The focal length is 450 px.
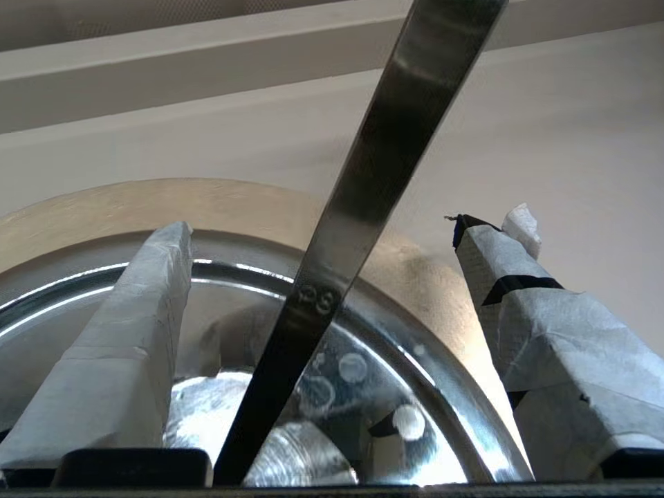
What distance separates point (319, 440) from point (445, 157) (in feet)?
0.42

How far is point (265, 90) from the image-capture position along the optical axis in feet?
0.66

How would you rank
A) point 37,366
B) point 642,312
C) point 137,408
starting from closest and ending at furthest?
point 137,408 < point 37,366 < point 642,312

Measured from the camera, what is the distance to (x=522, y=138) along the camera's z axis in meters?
0.21

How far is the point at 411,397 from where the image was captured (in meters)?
0.15

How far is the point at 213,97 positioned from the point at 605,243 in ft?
0.58

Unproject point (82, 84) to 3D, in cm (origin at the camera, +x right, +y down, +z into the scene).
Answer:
(-10.0, -6.6, 17.0)

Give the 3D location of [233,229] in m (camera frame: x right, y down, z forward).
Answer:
(-0.038, -0.008, 0.168)

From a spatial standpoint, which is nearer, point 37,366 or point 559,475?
point 559,475

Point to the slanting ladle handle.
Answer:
(371,173)

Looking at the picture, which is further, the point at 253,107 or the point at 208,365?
the point at 253,107

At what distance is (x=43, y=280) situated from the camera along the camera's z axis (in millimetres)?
148

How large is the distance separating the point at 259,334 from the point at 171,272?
0.220 ft

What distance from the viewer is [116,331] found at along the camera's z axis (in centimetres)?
7.5

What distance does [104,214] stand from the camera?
0.536 feet

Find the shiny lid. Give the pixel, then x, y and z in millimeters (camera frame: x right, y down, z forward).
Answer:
(53, 312), at (-97, 22, 146)

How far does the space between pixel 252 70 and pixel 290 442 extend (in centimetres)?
15.1

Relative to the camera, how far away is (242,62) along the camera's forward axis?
0.617ft

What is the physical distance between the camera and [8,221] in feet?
0.51
